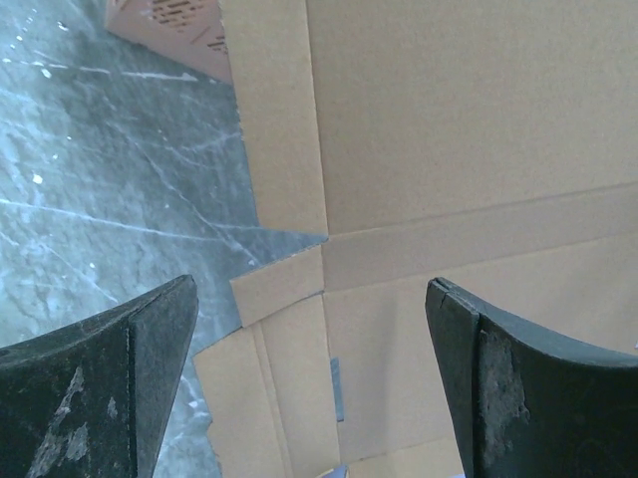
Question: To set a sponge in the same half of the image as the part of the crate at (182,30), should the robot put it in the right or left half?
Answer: Left

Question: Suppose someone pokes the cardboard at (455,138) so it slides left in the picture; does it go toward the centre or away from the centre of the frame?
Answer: Toward the centre

